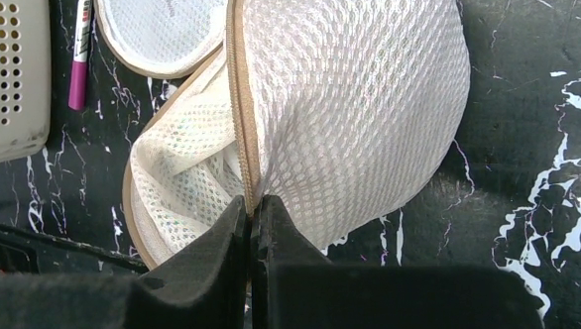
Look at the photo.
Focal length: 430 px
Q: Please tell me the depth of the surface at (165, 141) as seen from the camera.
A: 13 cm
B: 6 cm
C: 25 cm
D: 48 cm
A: C: 25 cm
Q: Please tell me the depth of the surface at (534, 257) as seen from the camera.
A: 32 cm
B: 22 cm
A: B: 22 cm
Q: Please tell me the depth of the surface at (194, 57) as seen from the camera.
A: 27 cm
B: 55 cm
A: A: 27 cm
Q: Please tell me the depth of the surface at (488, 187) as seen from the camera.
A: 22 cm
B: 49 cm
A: A: 22 cm
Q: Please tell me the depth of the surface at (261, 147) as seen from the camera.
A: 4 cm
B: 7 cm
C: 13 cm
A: C: 13 cm
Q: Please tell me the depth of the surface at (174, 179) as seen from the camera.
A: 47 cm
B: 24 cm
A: B: 24 cm
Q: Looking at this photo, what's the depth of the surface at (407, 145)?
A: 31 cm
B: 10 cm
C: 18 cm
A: C: 18 cm
